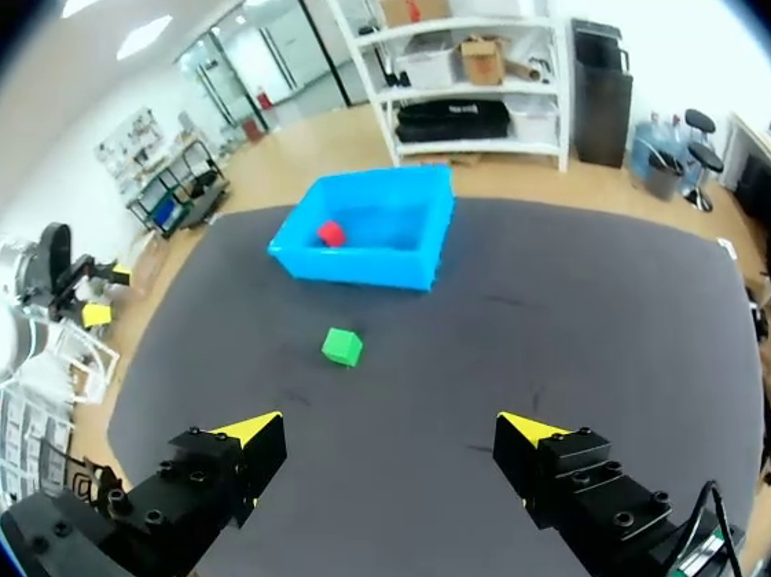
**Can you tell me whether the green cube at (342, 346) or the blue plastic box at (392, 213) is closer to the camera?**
green cube

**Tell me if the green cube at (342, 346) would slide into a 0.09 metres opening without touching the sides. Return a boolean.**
True

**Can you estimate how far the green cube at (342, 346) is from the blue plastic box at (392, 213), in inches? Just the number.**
9.3

